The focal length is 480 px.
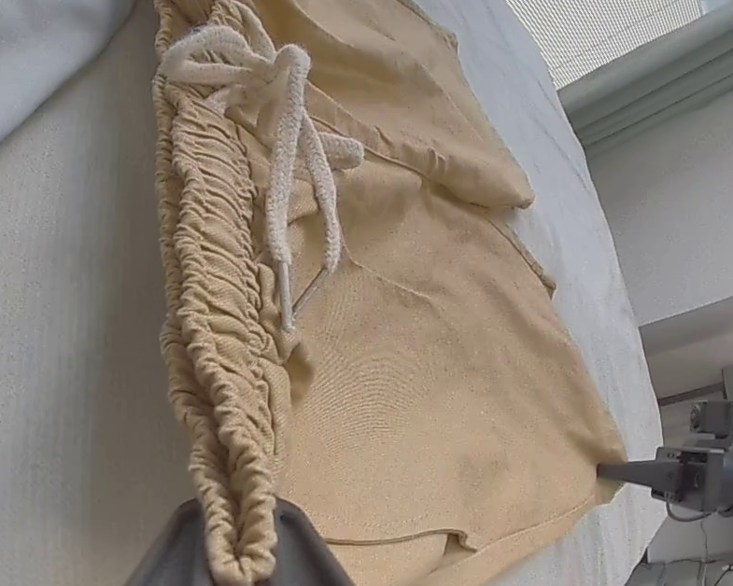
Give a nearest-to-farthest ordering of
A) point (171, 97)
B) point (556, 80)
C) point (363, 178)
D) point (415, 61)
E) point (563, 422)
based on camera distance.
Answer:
point (171, 97)
point (363, 178)
point (415, 61)
point (563, 422)
point (556, 80)

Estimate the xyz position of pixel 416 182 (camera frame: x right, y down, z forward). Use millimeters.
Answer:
(34, -70, 311)

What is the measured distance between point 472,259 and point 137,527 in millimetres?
298

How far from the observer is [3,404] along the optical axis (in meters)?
0.108

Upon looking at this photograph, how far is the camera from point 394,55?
31.7 centimetres

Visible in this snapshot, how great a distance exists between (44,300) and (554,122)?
3.781 feet

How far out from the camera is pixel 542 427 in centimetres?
38.3

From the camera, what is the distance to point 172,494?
14.5cm

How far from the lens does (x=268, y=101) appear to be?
0.468 ft

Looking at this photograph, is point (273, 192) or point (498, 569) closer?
point (273, 192)

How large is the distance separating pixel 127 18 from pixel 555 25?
5.793ft

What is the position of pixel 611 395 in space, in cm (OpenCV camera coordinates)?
(33.7, 13.9, 65.4)

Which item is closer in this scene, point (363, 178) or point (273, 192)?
point (273, 192)

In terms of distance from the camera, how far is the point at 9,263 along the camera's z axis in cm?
12.0

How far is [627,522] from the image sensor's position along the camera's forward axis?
64.0 centimetres

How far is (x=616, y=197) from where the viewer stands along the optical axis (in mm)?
2015

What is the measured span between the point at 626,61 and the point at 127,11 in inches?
78.50

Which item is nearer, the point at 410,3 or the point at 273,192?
the point at 273,192

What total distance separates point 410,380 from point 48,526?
7.24 inches

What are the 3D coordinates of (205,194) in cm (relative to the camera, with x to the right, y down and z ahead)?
(-4.1, -2.6, 11.8)

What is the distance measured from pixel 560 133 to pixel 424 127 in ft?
2.958

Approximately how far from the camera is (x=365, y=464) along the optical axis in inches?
8.19

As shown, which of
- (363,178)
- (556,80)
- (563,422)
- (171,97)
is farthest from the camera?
(556,80)
